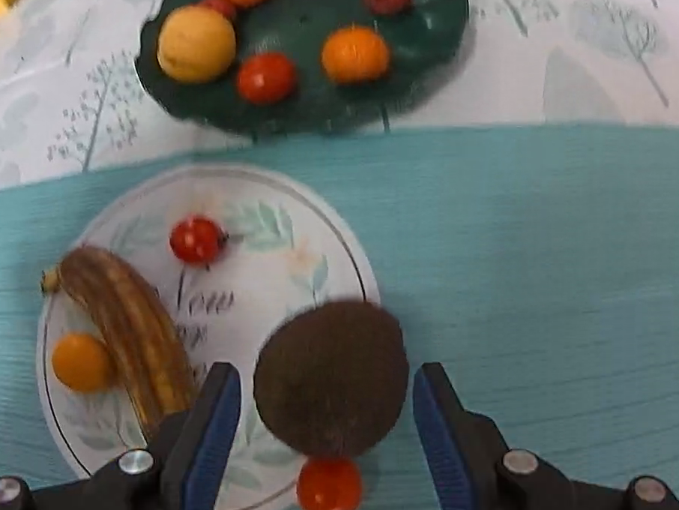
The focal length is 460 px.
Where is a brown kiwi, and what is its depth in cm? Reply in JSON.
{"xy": [330, 382], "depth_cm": 15.4}
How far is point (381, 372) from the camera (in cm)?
15.9
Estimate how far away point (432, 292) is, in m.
0.220
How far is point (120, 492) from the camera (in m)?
0.067
